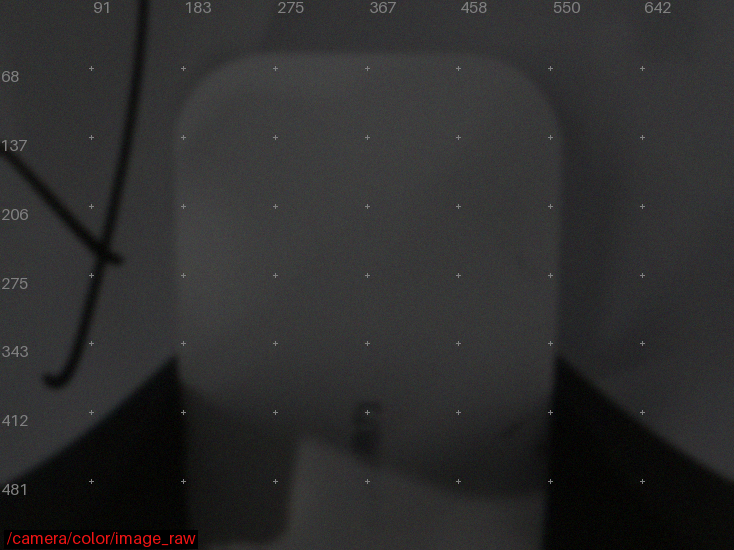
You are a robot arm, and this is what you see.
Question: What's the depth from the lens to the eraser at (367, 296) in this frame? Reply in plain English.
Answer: That's 98 mm.

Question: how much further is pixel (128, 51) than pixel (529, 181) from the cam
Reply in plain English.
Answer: I'd say 35 mm.

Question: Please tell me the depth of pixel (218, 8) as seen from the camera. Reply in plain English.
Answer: Around 128 mm.

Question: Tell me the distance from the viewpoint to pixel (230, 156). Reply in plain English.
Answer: About 96 mm.

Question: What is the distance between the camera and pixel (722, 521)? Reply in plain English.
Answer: 67 mm, roughly.

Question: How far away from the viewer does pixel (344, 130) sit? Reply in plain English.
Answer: The depth is 95 mm.

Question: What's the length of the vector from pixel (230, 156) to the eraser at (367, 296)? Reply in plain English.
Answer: Estimated: 31 mm.

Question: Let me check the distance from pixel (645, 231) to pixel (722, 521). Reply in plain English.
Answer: That's roughly 78 mm.

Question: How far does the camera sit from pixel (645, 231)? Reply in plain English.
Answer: Looks like 133 mm.

